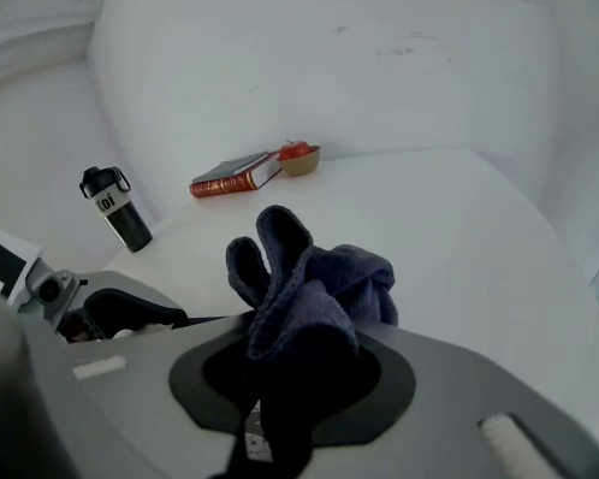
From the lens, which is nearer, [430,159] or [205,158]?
[430,159]

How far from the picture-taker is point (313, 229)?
0.794 ft

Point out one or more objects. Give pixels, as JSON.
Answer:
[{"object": "dark blue cloth", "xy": [309, 283]}]

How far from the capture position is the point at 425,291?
132 mm

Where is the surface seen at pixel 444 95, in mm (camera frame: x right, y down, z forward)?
(331, -317, 271)

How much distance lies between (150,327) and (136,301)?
5.3 centimetres

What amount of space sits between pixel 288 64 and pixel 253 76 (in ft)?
0.377

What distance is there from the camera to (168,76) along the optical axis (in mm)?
455

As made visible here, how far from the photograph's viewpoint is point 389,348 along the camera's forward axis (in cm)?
6.8

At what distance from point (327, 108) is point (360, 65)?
13.5 centimetres

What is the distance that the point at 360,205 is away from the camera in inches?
10.12

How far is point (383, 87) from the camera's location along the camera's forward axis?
318mm

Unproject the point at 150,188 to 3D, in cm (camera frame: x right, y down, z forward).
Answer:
(-100.8, -32.9, 99.6)

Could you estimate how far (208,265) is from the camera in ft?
0.791

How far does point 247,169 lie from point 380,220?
0.360 metres

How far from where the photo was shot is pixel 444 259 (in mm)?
146

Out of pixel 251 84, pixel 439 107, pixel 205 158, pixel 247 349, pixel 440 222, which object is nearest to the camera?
pixel 247 349

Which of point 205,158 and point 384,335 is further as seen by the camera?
point 205,158
